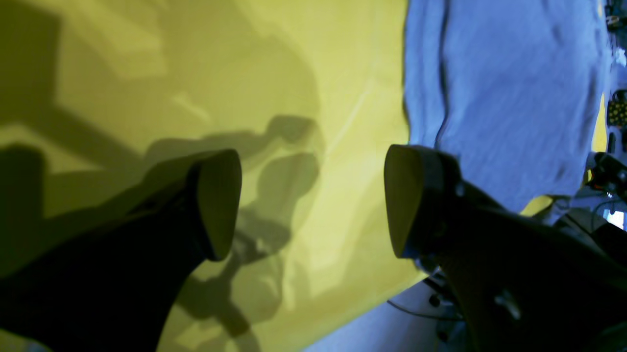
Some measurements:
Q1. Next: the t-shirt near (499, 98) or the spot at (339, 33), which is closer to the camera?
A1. the spot at (339, 33)

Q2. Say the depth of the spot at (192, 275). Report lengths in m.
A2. 0.130 meters

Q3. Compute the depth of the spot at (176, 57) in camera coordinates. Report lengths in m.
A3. 0.112 meters

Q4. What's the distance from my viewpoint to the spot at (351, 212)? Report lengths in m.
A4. 0.174 meters

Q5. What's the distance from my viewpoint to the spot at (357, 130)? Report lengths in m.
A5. 0.166 meters

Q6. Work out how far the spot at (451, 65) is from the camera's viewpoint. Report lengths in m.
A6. 0.201 meters

